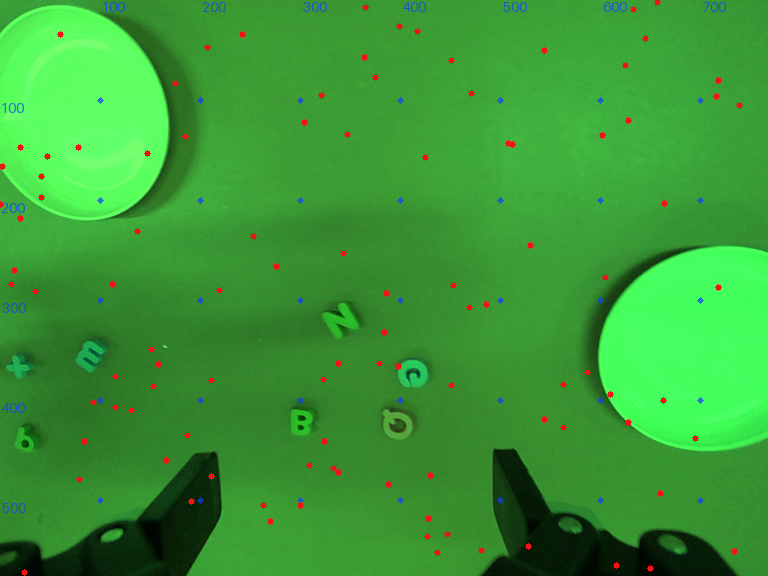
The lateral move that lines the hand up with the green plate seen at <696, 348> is 312mm right.
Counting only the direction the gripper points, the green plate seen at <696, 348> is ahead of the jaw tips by 275mm.
